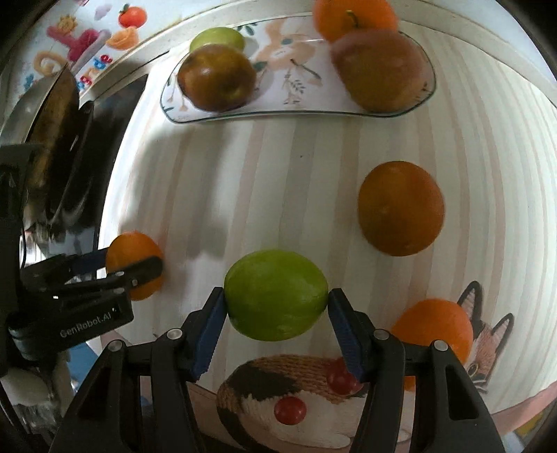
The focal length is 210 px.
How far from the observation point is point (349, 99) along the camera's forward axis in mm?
139

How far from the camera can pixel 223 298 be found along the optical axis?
0.344ft

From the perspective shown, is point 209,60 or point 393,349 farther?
point 209,60

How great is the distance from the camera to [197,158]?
18.4cm

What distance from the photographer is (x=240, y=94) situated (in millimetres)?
141

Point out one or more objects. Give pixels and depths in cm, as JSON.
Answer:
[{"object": "green apple", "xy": [275, 299], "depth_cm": 9.5}, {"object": "bright orange", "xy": [433, 330], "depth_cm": 8.6}]

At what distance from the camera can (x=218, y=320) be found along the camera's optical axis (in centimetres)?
9.3

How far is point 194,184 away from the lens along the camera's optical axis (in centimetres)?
18.2

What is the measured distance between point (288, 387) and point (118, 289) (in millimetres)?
153

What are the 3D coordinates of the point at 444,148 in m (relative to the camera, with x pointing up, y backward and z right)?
(0.071, -0.124, 0.134)

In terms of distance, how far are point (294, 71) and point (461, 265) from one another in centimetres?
21.8

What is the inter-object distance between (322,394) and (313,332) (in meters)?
0.06

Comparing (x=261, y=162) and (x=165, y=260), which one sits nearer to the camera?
(x=261, y=162)

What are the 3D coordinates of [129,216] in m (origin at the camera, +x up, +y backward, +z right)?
(0.024, -0.207, -0.174)

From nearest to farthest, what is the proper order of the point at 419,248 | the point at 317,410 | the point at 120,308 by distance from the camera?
1. the point at 419,248
2. the point at 120,308
3. the point at 317,410

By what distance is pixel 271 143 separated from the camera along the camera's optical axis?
164 mm

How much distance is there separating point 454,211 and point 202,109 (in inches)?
8.43

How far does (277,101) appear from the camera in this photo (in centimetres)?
15.5
